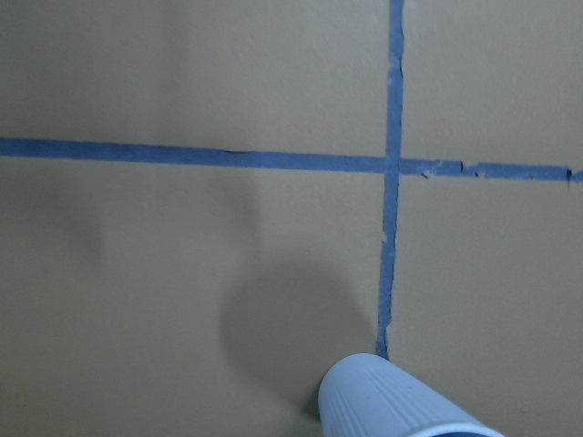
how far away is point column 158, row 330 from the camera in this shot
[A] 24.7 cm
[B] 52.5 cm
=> [A]
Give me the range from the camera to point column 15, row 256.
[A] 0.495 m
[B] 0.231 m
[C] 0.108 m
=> [B]
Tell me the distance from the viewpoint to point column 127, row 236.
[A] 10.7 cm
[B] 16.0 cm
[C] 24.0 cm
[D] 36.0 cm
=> [C]
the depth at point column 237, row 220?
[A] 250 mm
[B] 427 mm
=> [A]
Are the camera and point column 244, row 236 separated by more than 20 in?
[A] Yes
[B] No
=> [B]
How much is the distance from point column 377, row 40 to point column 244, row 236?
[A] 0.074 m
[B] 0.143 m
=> [B]
